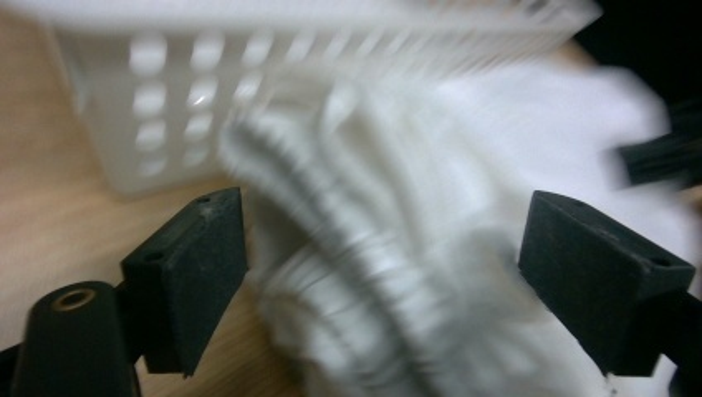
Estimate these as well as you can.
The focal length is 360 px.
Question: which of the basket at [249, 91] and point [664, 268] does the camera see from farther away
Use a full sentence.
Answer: Out of the basket at [249, 91] and point [664, 268], the one further from the camera is the basket at [249, 91].

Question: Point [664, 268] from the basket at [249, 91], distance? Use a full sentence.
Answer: Going straight from point [664, 268] to the basket at [249, 91] covers 112 millimeters.

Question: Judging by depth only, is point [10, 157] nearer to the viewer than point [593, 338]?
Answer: no

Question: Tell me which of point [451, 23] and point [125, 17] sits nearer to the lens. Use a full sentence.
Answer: When point [451, 23] and point [125, 17] are compared by distance to the camera, the closer is point [125, 17].

